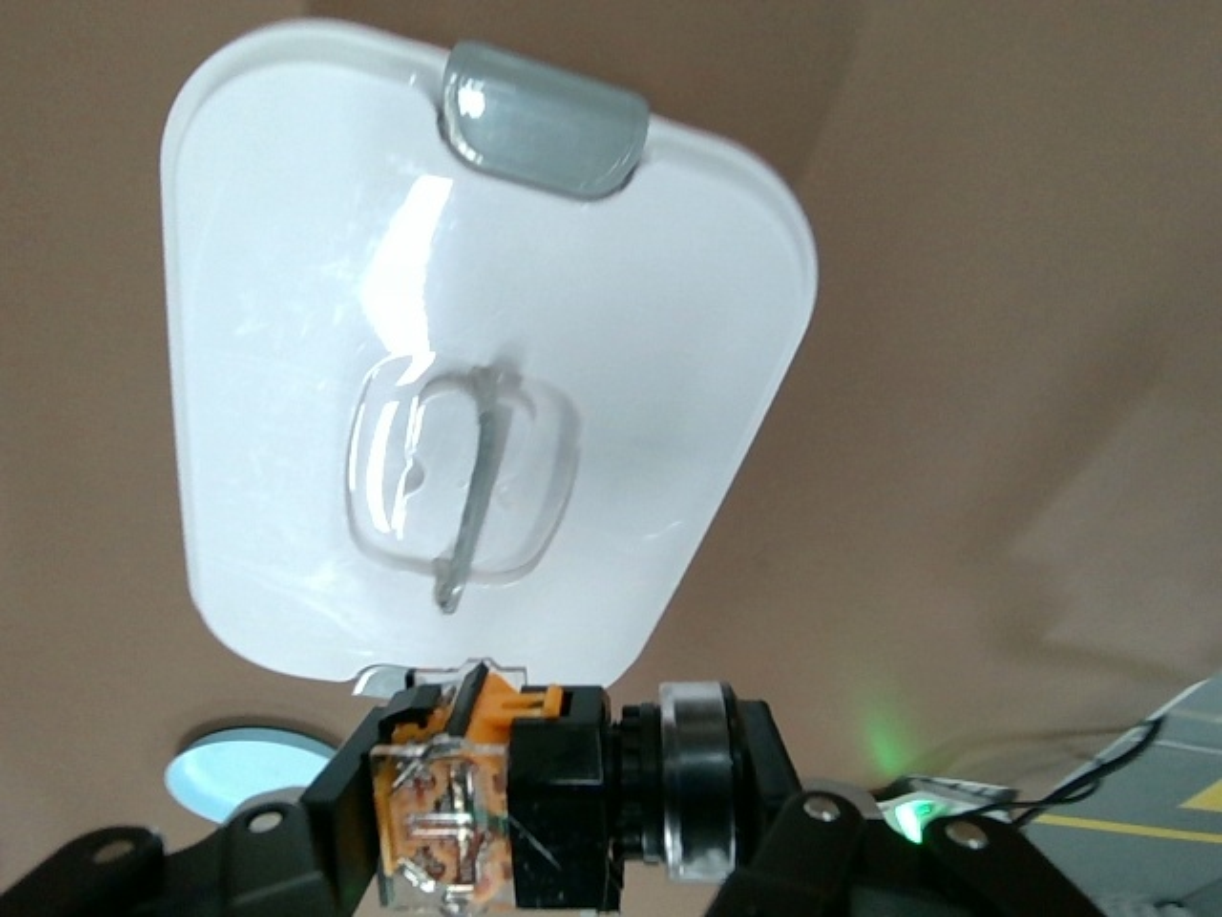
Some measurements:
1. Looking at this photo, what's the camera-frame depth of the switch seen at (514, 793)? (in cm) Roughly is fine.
12 cm
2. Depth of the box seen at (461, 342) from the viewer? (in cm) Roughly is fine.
28 cm
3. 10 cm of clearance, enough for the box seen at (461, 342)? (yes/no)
No
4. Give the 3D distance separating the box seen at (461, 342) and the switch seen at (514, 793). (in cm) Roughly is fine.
20 cm
